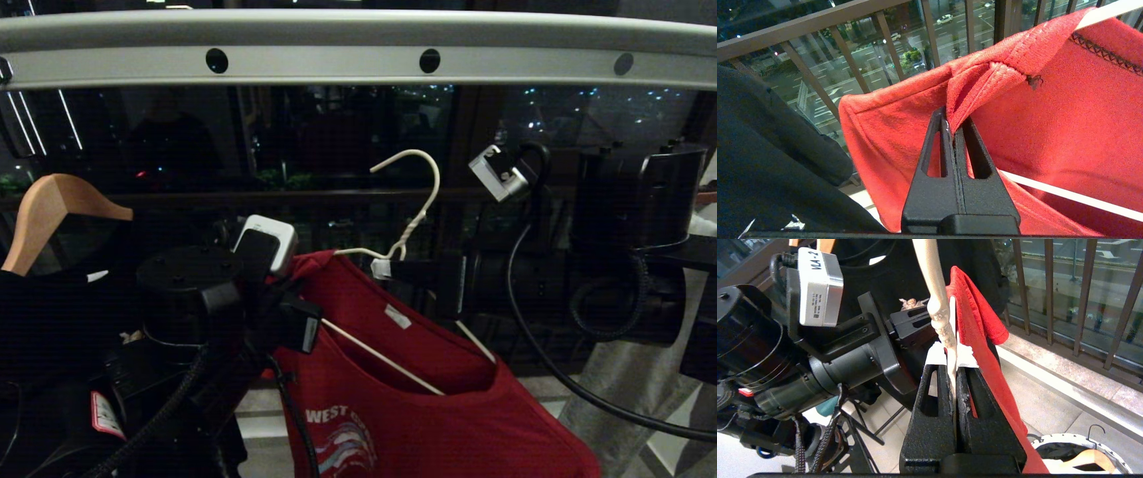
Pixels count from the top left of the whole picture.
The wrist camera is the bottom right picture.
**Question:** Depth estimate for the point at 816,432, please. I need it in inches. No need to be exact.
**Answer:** Approximately 20 inches.

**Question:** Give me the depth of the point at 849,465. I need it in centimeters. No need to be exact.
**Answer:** Approximately 53 centimeters.

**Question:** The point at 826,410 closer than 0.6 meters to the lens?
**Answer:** No.

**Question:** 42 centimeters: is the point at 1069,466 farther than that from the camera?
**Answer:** Yes.

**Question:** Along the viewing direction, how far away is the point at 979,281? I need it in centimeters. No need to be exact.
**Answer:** Approximately 58 centimeters.

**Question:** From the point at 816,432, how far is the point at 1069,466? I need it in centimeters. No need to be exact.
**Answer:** Approximately 85 centimeters.

